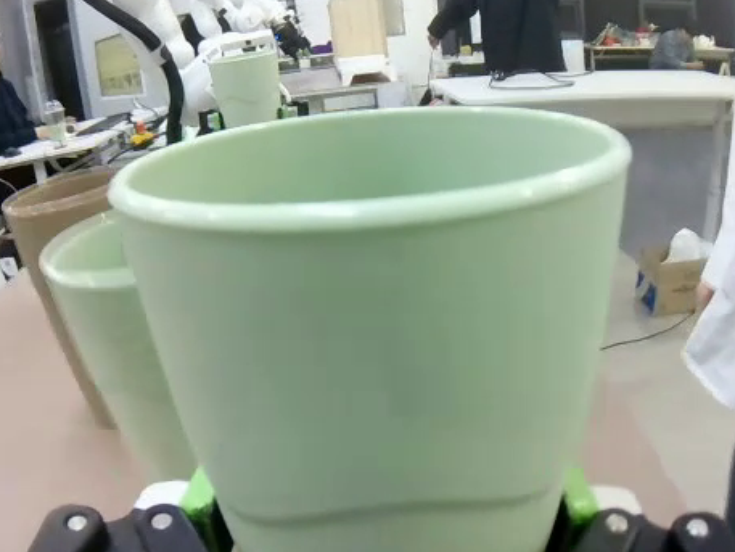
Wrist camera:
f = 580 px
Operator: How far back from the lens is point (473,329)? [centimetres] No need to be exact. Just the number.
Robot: 6
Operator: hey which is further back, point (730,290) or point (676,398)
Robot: point (676,398)
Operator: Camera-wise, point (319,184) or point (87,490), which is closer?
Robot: point (319,184)
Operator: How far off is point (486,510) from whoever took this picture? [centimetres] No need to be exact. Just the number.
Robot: 8
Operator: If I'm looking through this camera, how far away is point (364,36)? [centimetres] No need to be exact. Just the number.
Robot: 213
